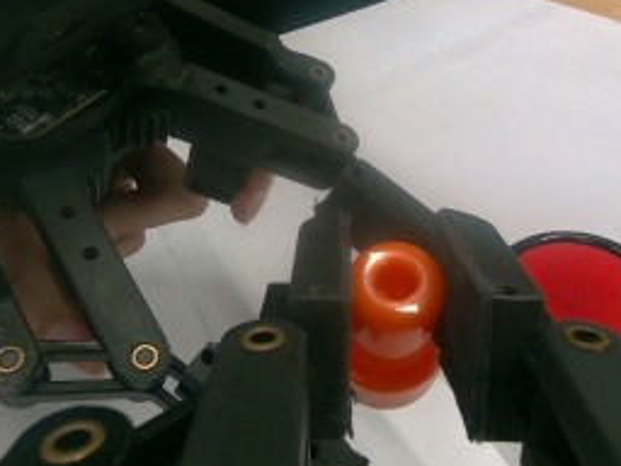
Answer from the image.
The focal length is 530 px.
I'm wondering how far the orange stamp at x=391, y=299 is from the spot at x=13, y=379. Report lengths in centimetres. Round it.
About 7 centimeters
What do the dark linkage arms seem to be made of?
They seem to be made of black plastic with brass-coloured metal fittings at the joints.
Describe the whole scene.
A black mechanical gripper is holding a glossy orange object with a rounded top between its jaws, above a white surface. Part of a round red item with a black rim is visible at the right. A person's hand can be seen behind the gripper's linkages on the left.
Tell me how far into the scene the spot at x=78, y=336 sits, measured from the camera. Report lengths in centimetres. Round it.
About 10 centimeters
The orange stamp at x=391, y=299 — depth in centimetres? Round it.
About 9 centimeters
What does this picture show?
It shows a close-up of black gripper jaws holding a shiny orange object over a white surface, with a person's hand nearby.
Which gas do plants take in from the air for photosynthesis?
Carbon dioxide
